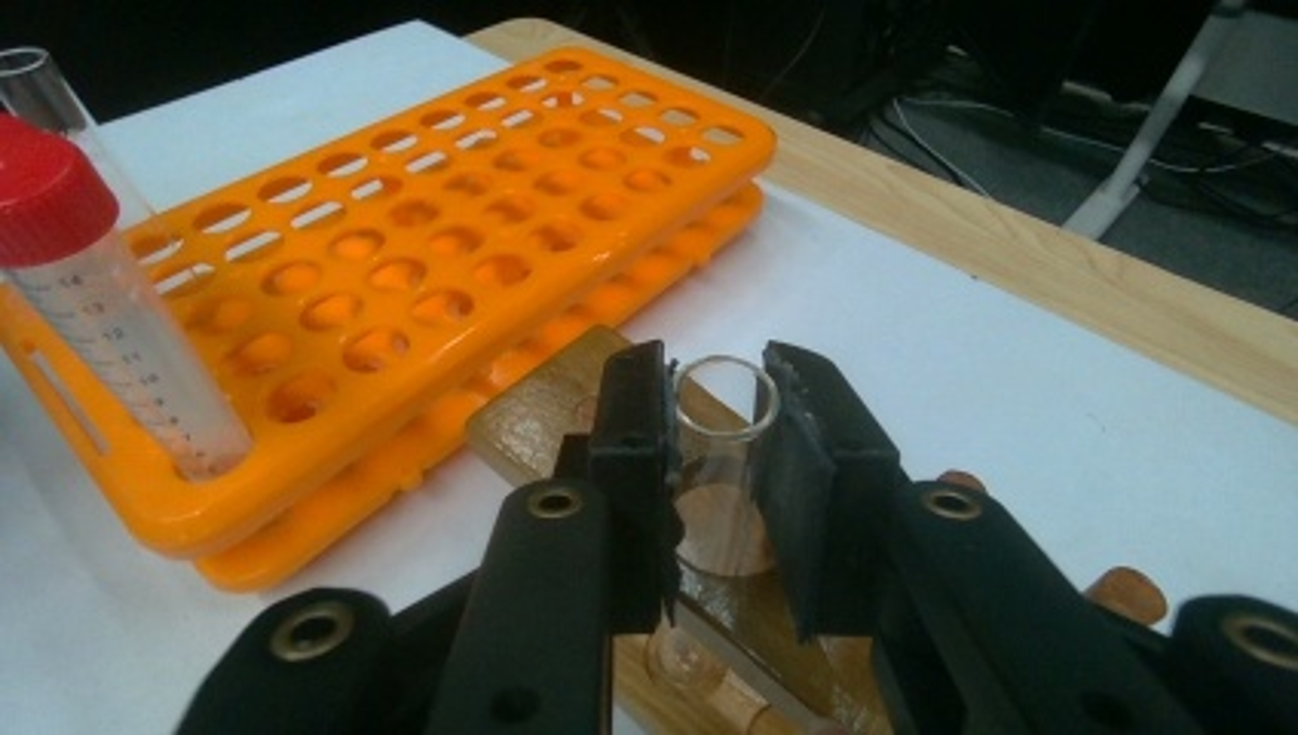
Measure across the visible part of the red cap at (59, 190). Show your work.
Physical size ≈ 1.9 cm
Opposite edges: (59, 136), (59, 258)
Apparent size = 258 - 136 = 122 px
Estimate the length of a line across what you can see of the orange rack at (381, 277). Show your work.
Physical size ≈ 23.6 cm
Opposite edges: (85, 460), (774, 141)
Apparent size = sqrt((774 - 85)^2 + (460 - 141)^2) = 759 px
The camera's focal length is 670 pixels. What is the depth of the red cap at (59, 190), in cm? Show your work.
Distance = focal length * physical size / apparent size = 670 * 1.9 / 122 = 10.4 cm
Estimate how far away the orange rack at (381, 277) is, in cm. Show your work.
Distance = focal length * physical size / apparent size = 670 * 23.6 / 759 = 20.8 cm
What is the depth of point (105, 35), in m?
0.759
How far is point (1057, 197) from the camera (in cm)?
144.9
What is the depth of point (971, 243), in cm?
32.7
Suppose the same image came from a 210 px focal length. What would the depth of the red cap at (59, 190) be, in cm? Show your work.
Distance = focal length * physical size / apparent size = 210 * 1.9 / 122 = 3.3 cm
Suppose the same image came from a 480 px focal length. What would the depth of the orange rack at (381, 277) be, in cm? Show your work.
Distance = focal length * physical size / apparent size = 480 * 23.6 / 759 = 14.9 cm
